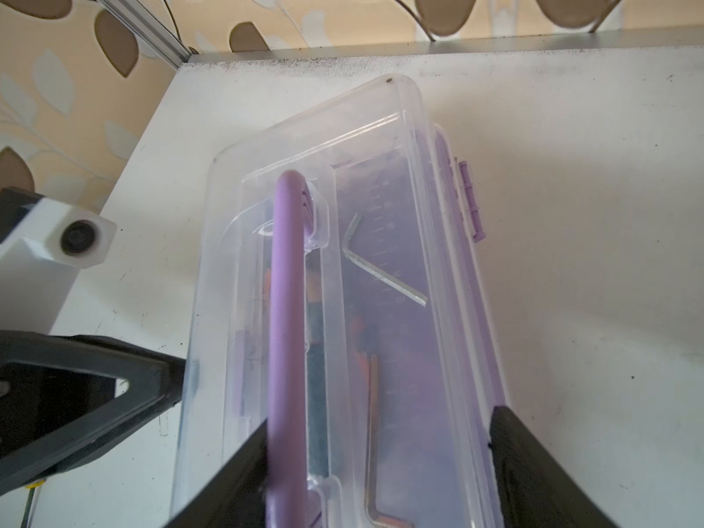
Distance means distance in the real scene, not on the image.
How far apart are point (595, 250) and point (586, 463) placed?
0.128m

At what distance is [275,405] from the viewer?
8.1 centimetres

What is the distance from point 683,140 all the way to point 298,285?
0.279 metres

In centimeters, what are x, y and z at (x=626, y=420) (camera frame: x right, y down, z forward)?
(16.4, 8.8, 15.9)

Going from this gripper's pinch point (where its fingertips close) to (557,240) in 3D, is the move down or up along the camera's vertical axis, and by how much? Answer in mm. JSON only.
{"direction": "up", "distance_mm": 64}

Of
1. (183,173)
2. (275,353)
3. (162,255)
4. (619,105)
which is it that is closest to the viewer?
(275,353)

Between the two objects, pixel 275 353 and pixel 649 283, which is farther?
pixel 649 283

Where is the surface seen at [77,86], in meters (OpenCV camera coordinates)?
(-0.438, -0.269, 0.535)

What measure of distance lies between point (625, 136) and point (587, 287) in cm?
11.6

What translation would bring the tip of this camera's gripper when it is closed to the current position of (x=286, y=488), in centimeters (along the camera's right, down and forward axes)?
(-2.7, 0.2, -2.1)

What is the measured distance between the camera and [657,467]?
0.148 m

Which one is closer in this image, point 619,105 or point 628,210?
point 628,210

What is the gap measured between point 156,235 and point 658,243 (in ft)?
1.785

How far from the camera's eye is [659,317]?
162 millimetres

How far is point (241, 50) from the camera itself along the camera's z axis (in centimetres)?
52.0

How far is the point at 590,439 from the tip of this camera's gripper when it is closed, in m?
0.160

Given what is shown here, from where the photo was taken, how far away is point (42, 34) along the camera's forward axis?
494mm

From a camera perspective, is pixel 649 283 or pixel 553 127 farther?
pixel 553 127

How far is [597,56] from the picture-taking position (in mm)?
223

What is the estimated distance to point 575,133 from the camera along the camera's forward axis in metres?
0.215

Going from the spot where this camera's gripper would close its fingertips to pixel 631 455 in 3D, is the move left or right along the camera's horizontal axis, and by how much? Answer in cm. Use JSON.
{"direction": "right", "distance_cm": 15.1}

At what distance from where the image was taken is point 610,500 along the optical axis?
0.507 feet

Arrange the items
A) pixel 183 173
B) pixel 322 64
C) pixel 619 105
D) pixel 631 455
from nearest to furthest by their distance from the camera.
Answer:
pixel 631 455 < pixel 619 105 < pixel 322 64 < pixel 183 173

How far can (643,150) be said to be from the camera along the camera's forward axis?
18.9 cm

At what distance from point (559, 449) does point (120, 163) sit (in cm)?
75.8

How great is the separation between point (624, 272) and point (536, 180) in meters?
0.088

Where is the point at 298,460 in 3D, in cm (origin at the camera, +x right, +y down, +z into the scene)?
(-1.3, 4.6, 7.7)
